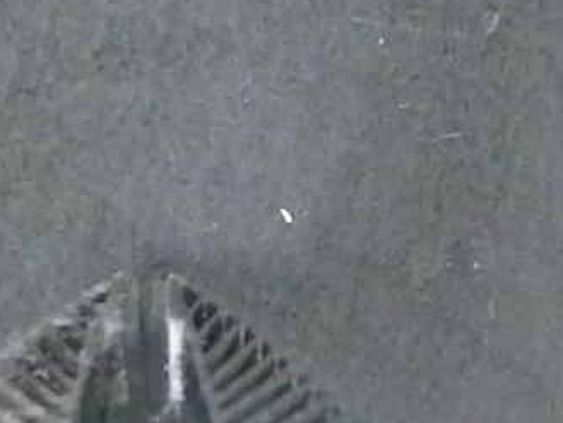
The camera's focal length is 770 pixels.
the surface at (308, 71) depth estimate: 0.14 metres
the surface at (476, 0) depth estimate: 0.15 metres
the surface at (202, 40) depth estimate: 0.13 metres
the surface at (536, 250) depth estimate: 0.16 metres
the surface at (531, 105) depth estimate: 0.15 metres
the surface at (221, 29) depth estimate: 0.13 metres
